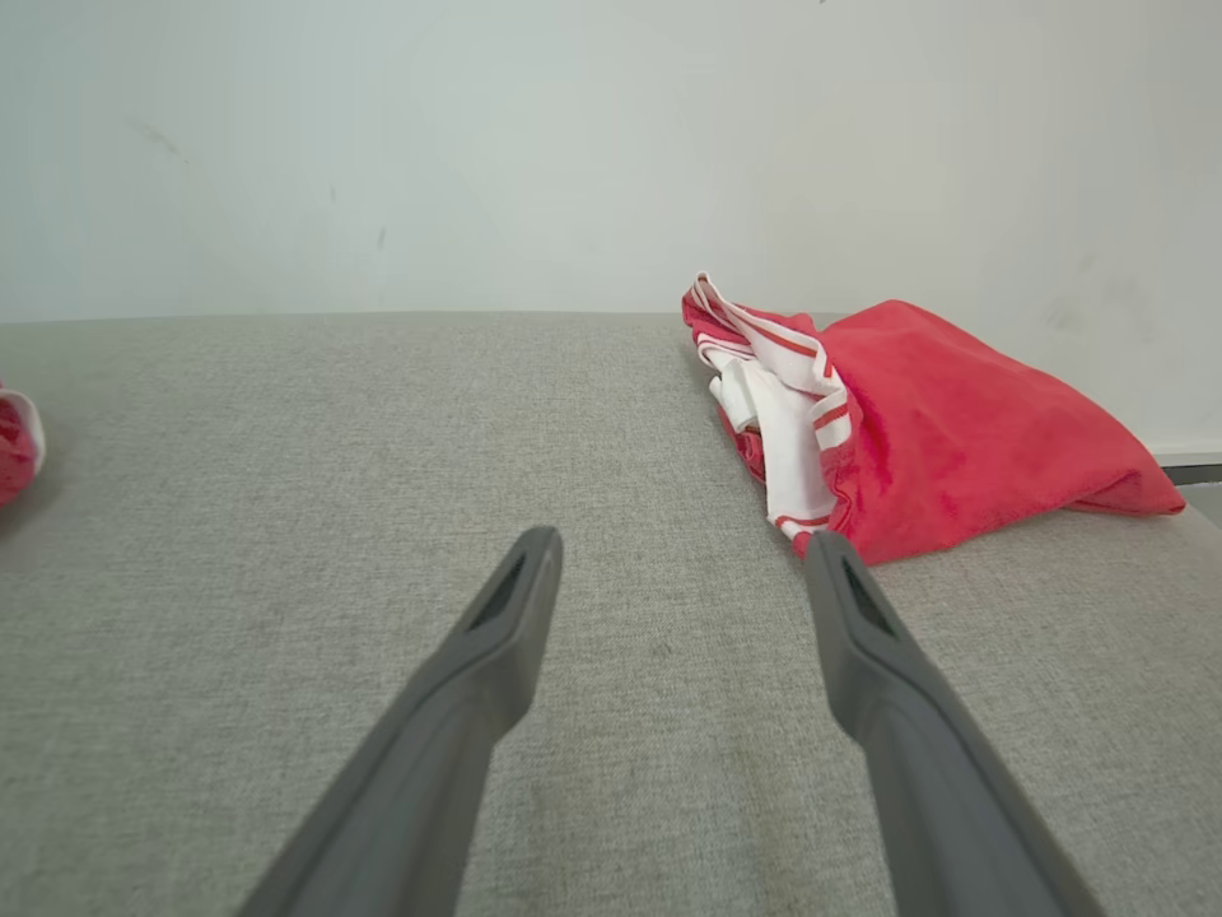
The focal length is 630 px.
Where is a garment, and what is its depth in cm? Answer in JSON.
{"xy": [910, 437], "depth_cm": 24.1}
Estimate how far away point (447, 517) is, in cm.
22.3
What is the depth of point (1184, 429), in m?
0.870
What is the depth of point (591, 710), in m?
0.172
